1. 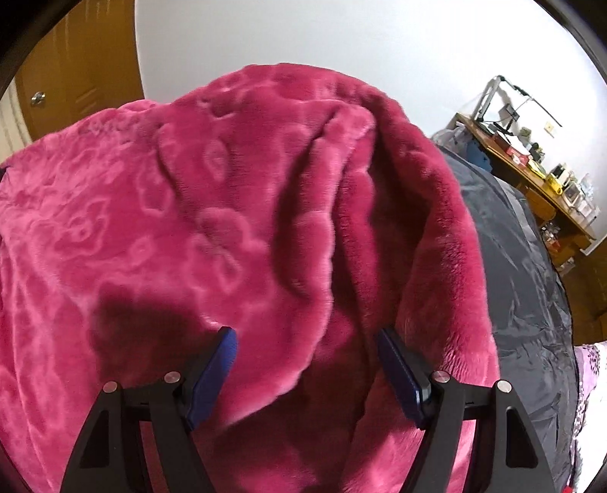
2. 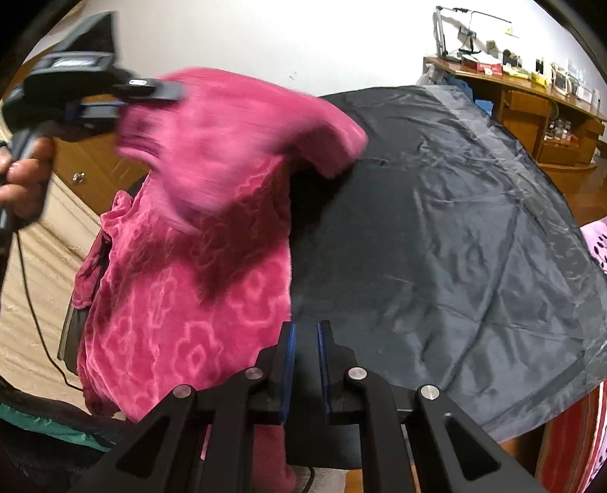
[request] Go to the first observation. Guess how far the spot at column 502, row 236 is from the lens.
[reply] 0.248 m
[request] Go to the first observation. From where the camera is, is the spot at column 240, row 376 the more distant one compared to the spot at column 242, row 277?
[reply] no
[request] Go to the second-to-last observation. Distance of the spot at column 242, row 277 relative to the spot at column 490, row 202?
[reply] 0.384 m
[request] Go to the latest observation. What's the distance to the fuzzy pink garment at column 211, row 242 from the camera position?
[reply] 0.282 m
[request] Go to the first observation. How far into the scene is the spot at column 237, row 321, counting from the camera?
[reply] 0.114 m
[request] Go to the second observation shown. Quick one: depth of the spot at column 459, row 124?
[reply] 0.296 m
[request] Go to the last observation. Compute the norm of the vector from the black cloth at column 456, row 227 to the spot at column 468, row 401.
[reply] 0.170 m
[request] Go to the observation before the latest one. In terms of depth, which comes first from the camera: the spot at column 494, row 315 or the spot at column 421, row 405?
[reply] the spot at column 421, row 405
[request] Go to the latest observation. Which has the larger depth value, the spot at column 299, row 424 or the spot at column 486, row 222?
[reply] the spot at column 486, row 222
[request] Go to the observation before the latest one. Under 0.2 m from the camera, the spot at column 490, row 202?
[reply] no
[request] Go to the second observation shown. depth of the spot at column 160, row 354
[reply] 0.216 m
